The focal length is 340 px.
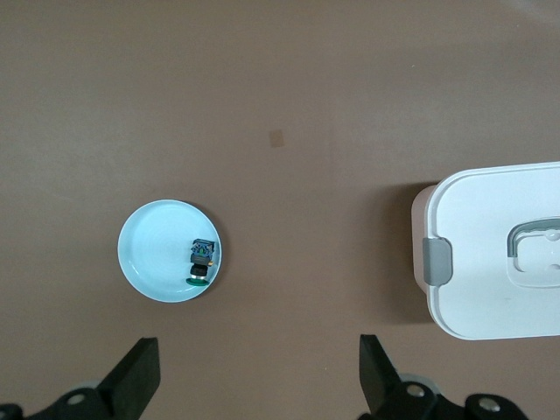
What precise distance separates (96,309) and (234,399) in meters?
0.310

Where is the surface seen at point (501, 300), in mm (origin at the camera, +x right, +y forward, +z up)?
(299, 459, -118)

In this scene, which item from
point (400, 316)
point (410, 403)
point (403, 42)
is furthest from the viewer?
point (400, 316)

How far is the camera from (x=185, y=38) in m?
0.580

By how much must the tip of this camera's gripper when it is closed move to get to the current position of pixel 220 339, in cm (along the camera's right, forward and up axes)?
(-10.5, 46.5, -17.1)

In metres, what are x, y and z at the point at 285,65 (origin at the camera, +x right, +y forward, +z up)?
(0.005, 0.582, 0.256)

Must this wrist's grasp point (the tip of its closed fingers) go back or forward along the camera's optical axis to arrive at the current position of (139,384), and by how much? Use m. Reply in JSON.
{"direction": "back", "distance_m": 0.036}

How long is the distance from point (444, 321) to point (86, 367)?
638mm

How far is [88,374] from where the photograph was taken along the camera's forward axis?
63.9cm

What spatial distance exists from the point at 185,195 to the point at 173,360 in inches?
12.23

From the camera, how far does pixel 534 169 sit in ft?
1.435

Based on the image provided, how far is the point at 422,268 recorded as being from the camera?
48.0cm

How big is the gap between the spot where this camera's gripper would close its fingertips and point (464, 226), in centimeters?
38.4

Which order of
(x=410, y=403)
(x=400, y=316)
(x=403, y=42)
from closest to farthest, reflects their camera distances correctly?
(x=410, y=403) < (x=403, y=42) < (x=400, y=316)

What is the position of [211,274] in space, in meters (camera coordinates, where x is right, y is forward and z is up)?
(-0.127, 0.602, -0.107)

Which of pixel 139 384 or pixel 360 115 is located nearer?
pixel 139 384

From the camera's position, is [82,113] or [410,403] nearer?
[410,403]

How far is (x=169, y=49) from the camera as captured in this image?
0.582m

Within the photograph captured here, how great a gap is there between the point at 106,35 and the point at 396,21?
50.0 cm

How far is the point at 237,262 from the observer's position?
0.616 meters

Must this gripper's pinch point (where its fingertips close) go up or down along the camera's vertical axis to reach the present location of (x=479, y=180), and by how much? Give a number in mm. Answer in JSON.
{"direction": "up", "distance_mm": 106}

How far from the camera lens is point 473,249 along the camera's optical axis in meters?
0.453

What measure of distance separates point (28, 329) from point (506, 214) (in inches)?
32.51

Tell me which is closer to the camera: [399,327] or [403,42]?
[403,42]

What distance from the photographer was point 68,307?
2.060 ft

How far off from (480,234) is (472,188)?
0.209ft

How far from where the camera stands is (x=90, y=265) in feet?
2.034
